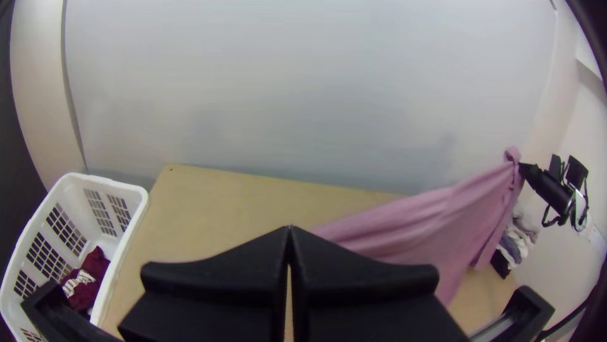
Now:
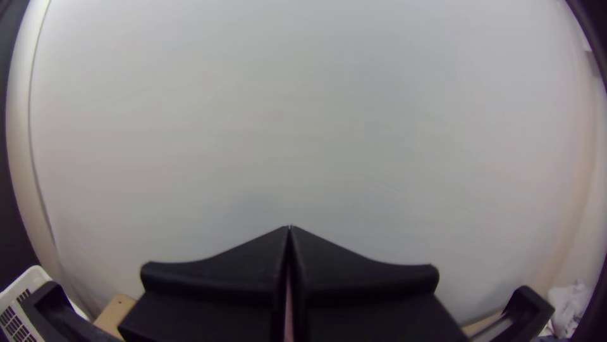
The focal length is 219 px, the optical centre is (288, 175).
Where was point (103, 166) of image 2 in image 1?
[197, 47]
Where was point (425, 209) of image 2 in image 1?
[401, 97]
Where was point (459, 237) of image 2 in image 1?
[422, 123]
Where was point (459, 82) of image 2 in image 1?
[431, 35]
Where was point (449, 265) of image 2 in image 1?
[415, 142]
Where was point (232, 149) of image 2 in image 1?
[306, 43]
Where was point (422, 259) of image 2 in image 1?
[397, 129]
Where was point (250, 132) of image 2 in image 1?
[318, 36]
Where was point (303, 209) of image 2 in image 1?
[337, 81]
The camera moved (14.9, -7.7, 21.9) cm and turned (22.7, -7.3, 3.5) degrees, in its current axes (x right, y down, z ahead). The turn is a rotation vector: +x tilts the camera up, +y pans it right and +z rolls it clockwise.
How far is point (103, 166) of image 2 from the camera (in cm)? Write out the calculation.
Same point in image 1: (197, 47)
Lens distortion: too large to triangulate
Depth by eye ≈ 25.9 cm
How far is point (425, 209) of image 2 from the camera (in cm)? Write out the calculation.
Same point in image 1: (401, 97)
Lens distortion: too large to triangulate
Depth by eye ≈ 27.2 cm
